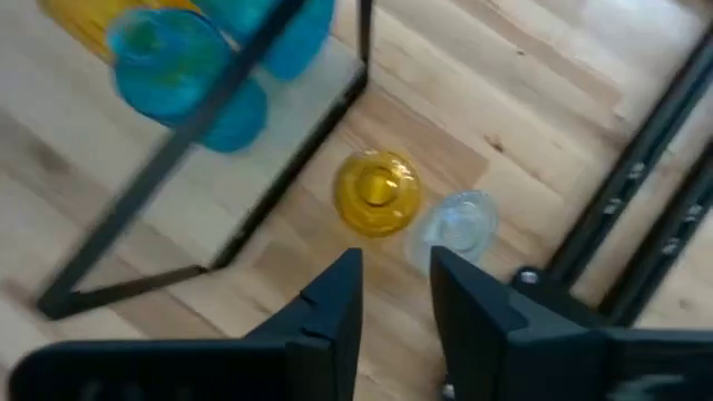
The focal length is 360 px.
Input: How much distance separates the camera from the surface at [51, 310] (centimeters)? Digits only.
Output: 13.4
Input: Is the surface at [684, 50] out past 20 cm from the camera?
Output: yes
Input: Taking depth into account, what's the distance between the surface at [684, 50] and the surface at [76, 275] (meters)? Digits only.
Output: 0.464
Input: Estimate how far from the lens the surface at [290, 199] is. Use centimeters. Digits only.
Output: 31.7
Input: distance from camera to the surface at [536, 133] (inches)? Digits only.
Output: 12.5
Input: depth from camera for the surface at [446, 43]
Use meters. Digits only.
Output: 0.327
